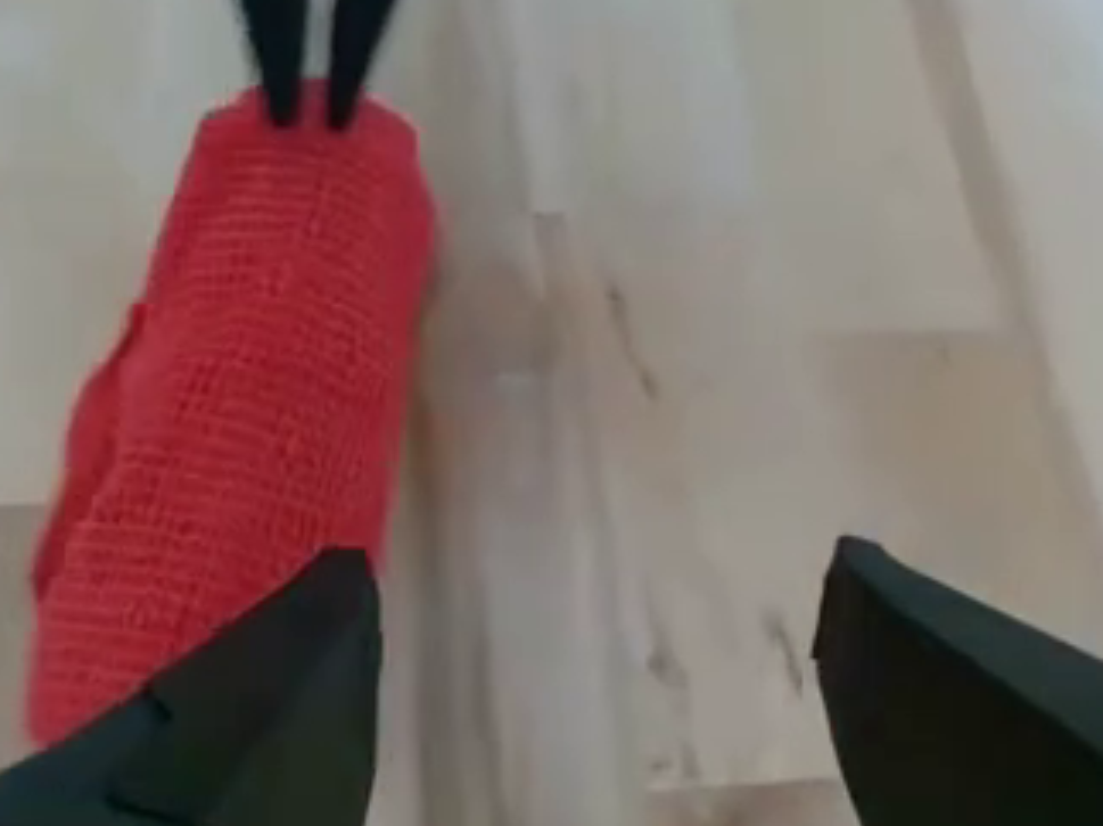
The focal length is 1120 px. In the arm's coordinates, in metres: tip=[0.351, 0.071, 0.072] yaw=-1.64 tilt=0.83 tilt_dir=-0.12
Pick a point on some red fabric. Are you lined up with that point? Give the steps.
Red fabric: pixel (240, 404)
Where the gripper would land if it went straight down: (538, 752)
Gap right in the image: about -0.042 m
Gap up in the image: about 0.033 m
Image right, in the arm's axes = (cos(yaw), sin(yaw)) = (cos(-1.64), sin(-1.64)) = (-0.069, -0.998)
Image up, in the arm's axes = (-sin(yaw), cos(yaw)) = (0.998, -0.069)
Move = gap right * image right + gap up * image up = -0.042 * (-0.069, -0.998) + 0.033 * (0.998, -0.069) = (0.036, 0.040) m
Goal = tip + move = (0.351, 0.071) + (0.036, 0.040) = (0.387, 0.111) m
Distance to move = sqrt(0.036^2 + 0.040^2) = 0.054 m
Lined up (within 0.02 m)? 0.054 >= 0.02, so no
